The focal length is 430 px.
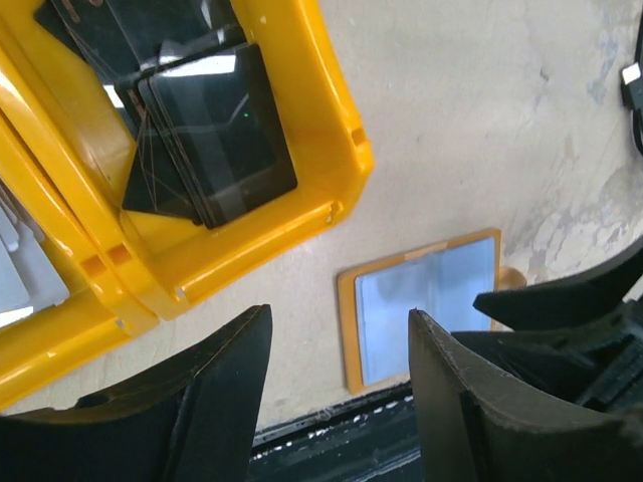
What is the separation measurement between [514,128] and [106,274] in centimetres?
31.6

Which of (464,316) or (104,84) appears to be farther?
(464,316)

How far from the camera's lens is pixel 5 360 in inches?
7.98

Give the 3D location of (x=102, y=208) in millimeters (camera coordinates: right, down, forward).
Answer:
(-78, -12, 162)

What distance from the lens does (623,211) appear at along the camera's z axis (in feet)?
1.47

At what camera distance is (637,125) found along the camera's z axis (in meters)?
0.41

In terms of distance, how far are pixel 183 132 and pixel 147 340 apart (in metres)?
0.13

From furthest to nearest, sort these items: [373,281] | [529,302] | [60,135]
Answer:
[373,281] > [529,302] > [60,135]

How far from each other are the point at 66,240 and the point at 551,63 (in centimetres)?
36.7

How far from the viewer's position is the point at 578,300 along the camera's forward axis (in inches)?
10.33

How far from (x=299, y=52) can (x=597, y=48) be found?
1.047 feet

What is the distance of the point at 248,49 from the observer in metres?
0.22

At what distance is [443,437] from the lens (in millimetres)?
82

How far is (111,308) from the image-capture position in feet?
0.59

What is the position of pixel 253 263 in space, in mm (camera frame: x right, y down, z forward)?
(-36, 12, 236)

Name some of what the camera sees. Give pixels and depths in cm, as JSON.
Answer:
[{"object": "yellow tray", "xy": [331, 121], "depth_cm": 20.2}]

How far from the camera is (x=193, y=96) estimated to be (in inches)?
8.52

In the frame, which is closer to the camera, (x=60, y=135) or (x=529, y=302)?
(x=60, y=135)
